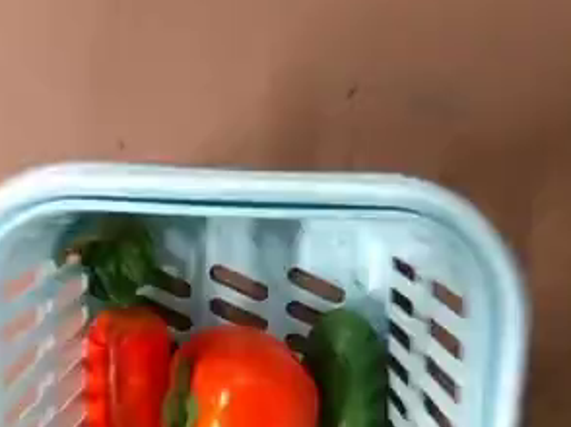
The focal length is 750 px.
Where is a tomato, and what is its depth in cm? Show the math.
Pixel: (241, 396)
Edge pixels: (166, 410), (315, 423)
Apparent size = √((315 − 166)² + (423 − 410)²) = 150 px
Physical size ≈ 7.2 cm
Distance = focal length × physical size ÷ apparent size = 750 × 7.2 ÷ 150 = 36.0 cm
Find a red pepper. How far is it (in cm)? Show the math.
Pixel: (125, 338)
Edge pixels: (84, 399), (161, 402)
Apparent size = √((161 − 84)² + (402 − 399)²) = 77 px
Physical size ≈ 3.8 cm
Distance = focal length × physical size ÷ apparent size = 750 × 3.8 ÷ 77 = 37.0 cm
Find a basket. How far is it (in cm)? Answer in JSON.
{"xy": [265, 249], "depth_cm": 39.8}
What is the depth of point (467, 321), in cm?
27.8
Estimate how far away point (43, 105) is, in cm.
37.9
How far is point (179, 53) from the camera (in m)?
0.377
